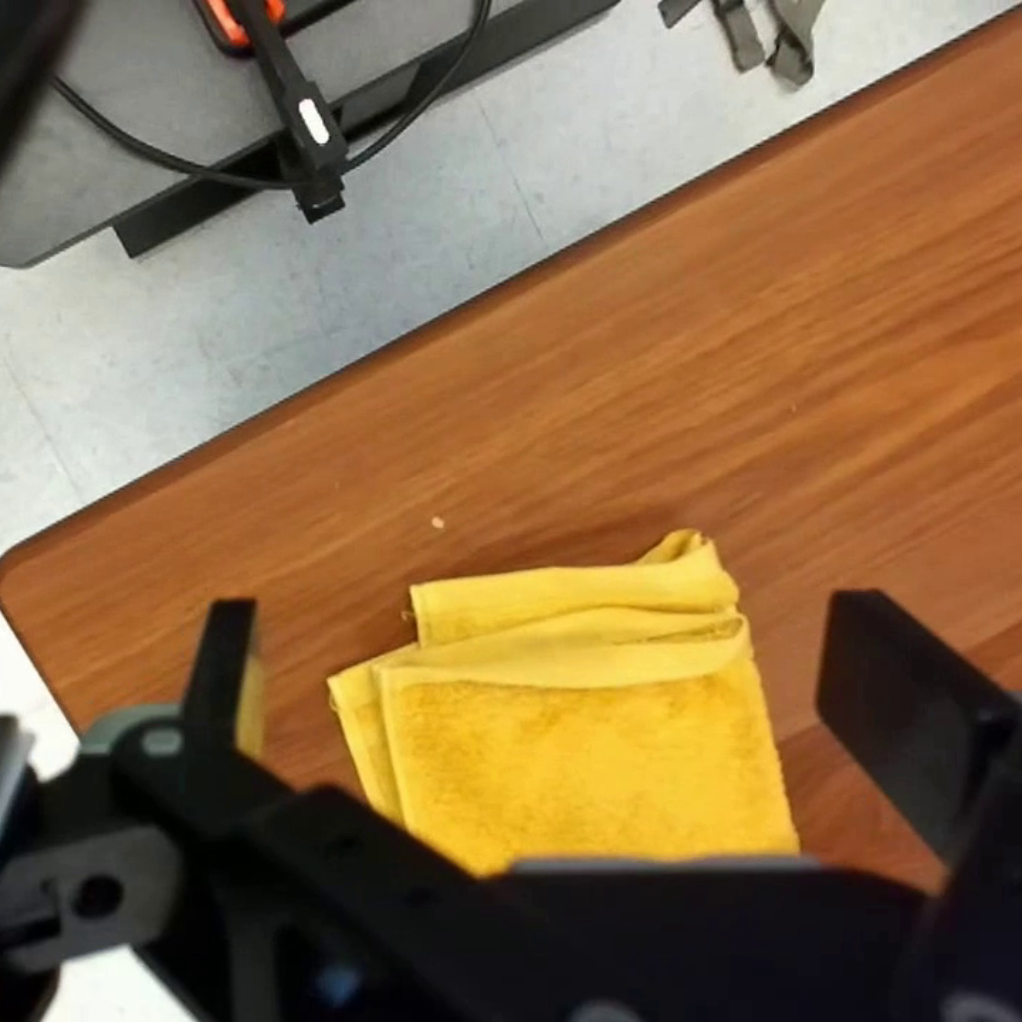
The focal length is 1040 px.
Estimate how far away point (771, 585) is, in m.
0.484
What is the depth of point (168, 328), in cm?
112.8
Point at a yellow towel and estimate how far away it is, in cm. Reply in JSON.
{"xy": [594, 765], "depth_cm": 48.3}
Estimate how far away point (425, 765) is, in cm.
48.1
